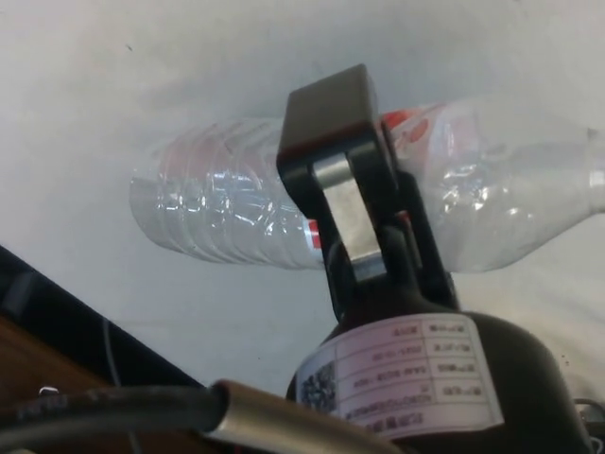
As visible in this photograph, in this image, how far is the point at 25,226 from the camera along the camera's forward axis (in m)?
0.580

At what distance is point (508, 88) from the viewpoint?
1.355 ft

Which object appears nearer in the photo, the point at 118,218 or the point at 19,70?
the point at 19,70

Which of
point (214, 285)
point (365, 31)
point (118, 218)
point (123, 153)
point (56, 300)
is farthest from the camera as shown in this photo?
point (56, 300)

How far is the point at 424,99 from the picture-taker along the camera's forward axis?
42.5cm

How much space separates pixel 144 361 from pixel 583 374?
58.7 centimetres

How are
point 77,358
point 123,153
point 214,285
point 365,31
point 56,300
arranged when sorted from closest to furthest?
1. point 365,31
2. point 123,153
3. point 214,285
4. point 56,300
5. point 77,358

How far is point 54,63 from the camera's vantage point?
0.427 m

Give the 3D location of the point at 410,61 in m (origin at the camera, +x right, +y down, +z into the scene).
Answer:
(0.074, -0.122, 0.402)

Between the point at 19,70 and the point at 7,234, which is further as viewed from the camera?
the point at 7,234

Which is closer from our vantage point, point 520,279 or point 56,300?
point 520,279

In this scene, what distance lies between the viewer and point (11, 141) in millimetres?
490

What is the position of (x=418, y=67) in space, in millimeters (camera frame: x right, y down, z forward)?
(80, -119, 406)

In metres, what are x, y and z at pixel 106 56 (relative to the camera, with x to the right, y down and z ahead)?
(-0.143, -0.131, 0.419)

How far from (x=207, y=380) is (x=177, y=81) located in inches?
20.02

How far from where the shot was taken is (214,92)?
0.435 meters

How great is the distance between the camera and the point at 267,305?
25.93 inches

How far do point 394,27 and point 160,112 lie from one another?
19.1 centimetres

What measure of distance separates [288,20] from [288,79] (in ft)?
0.151

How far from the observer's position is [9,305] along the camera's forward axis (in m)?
0.791

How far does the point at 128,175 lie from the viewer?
1.677 ft

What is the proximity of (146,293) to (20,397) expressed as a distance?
1.698ft

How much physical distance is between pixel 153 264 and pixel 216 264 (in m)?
0.068
